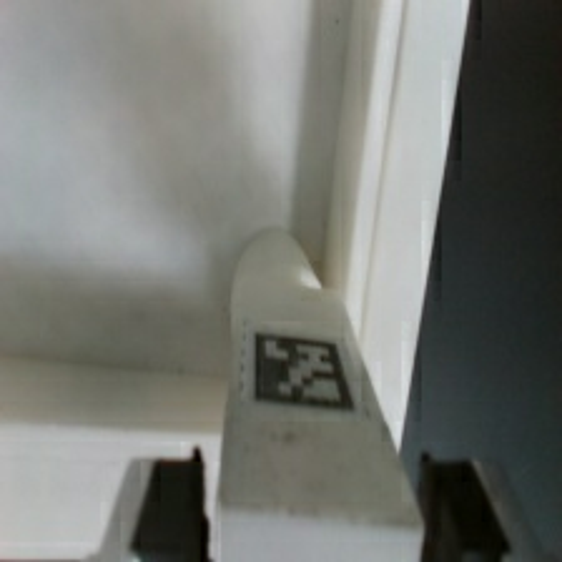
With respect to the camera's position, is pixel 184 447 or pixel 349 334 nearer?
pixel 349 334

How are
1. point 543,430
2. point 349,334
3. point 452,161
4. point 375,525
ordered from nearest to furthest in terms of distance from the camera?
point 375,525, point 349,334, point 452,161, point 543,430

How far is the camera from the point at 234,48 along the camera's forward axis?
13.5 centimetres

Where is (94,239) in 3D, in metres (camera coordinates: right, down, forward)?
(-0.064, -0.007, 0.134)

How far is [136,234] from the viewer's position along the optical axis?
5.39 inches

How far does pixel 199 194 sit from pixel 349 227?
0.173 ft

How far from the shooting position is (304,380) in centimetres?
8.5

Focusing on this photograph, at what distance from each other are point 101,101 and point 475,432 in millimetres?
180

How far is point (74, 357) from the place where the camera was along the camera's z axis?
5.47 inches

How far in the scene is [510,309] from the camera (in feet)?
0.605

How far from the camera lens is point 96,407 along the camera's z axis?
0.416 feet

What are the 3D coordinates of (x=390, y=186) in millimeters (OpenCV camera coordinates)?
(34, -16, 128)

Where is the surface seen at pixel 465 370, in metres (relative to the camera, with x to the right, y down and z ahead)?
(0.084, 0.024, 0.184)

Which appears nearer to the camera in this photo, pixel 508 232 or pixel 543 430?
pixel 508 232

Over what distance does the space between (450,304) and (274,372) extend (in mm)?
118

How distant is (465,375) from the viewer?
0.185m

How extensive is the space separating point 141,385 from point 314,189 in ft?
0.242

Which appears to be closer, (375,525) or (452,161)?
(375,525)

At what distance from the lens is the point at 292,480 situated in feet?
0.216

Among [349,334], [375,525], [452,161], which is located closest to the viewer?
[375,525]

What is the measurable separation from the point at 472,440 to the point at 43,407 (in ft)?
0.592

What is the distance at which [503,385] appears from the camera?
0.191 m

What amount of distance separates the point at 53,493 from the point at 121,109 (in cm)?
7.0
